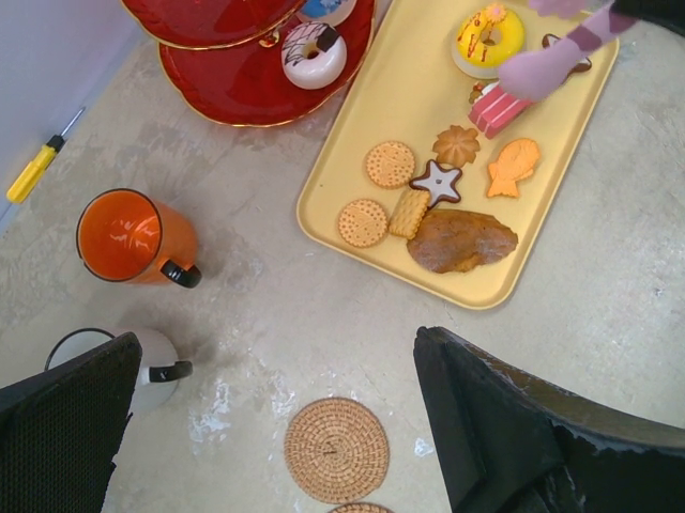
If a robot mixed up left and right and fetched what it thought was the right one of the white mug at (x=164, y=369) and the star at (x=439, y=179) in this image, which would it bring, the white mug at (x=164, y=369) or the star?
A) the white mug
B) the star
A

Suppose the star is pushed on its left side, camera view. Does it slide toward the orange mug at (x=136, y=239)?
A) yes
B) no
B

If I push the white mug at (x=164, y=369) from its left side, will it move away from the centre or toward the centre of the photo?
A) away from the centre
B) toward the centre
B

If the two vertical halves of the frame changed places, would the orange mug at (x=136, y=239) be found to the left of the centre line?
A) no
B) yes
A

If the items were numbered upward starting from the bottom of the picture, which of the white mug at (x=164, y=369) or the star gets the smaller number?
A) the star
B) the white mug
B

